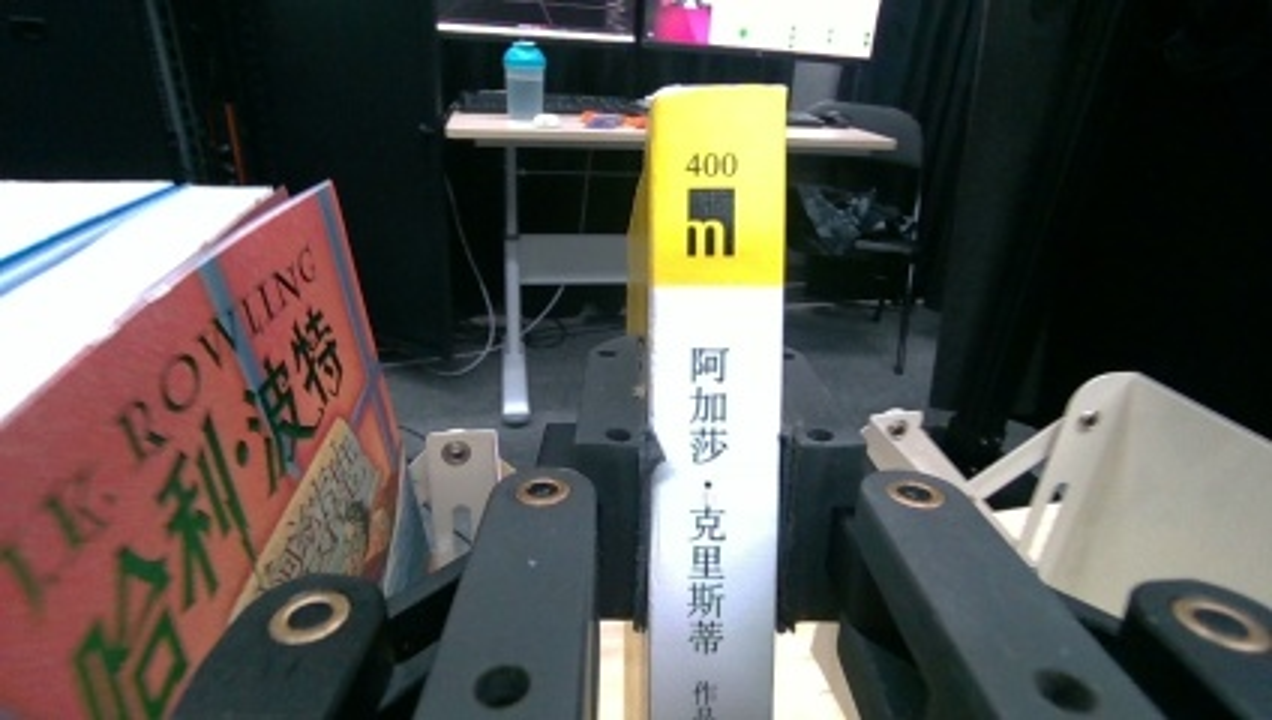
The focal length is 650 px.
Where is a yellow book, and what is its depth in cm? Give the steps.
Position in the image: (709, 217)
Endpoints: (650, 399), (779, 402)
Size in pixels = sqrt((779 - 650)**2 + (402 - 399)**2) = 129 px
Physical size ~ 1.6 cm
Distance = focal length * physical size / size in pixels = 650 * 1.6 / 129 = 8.1 cm
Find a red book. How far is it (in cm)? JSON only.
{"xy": [199, 451], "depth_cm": 10.3}
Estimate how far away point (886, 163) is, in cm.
203.1
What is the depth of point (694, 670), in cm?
8.2
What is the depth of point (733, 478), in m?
0.079
